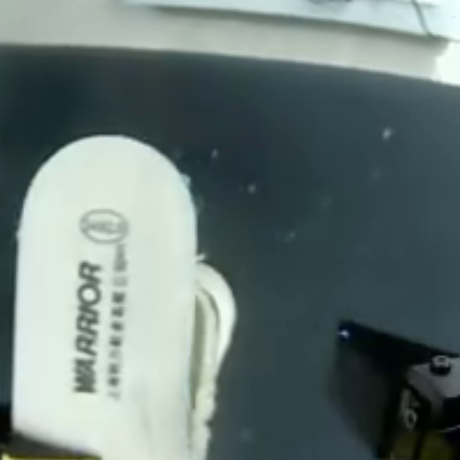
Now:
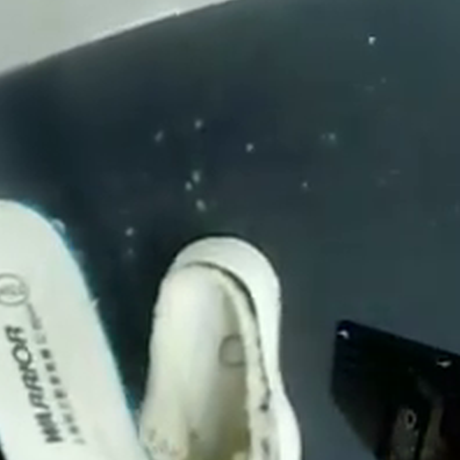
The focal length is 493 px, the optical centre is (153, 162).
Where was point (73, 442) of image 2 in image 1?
[105, 395]
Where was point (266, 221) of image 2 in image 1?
[238, 257]
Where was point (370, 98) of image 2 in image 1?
[366, 181]
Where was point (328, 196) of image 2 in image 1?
[304, 251]
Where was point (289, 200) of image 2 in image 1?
[268, 246]
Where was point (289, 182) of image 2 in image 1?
[274, 230]
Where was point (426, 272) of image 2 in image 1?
hidden
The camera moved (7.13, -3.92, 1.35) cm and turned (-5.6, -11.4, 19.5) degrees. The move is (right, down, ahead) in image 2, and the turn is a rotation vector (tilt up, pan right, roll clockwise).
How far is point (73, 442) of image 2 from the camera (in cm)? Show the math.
Same point in image 1: (105, 395)
Lens distortion: too large to triangulate
Depth by eye: about 15.9 cm
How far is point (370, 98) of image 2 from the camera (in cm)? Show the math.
Same point in image 1: (366, 181)
Lens distortion: too large to triangulate
Depth by eye: about 27.2 cm
